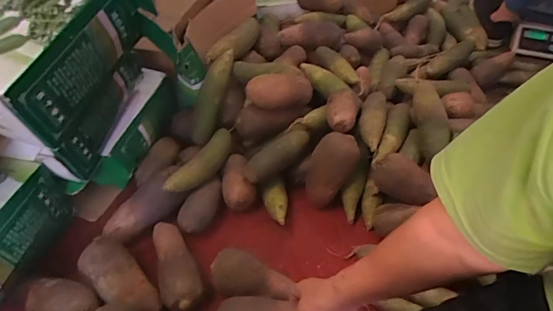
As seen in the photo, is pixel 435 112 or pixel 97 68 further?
pixel 435 112

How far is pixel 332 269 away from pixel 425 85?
0.45m

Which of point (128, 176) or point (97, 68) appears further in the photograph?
point (128, 176)

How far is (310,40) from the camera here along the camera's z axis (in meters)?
1.06

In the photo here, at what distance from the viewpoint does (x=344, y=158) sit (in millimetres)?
752

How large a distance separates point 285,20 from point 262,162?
0.67 metres

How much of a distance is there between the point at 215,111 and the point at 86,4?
1.158 feet

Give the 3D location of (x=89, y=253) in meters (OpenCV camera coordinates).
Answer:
(-0.318, 0.167, 0.640)

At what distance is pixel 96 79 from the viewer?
2.055 ft

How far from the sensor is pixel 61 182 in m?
0.69

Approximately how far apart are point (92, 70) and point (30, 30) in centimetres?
10.5

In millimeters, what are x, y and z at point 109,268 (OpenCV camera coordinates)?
(-279, 189, 629)

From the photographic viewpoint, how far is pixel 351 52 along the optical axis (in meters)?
1.10

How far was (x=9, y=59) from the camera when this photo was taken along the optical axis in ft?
1.58

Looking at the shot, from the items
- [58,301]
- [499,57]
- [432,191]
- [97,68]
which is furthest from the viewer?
[499,57]

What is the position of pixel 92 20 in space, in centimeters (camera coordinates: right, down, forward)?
(-27.5, -20.2, 56.1)

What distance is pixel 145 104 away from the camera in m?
0.88

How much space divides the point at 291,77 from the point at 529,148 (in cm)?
63.6

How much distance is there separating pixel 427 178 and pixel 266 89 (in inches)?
14.69

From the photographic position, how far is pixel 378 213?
0.71 metres

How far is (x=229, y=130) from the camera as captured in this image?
86.9 cm

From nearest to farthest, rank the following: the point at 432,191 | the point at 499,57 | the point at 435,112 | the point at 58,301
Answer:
1. the point at 58,301
2. the point at 432,191
3. the point at 435,112
4. the point at 499,57

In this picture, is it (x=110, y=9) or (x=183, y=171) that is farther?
(x=183, y=171)
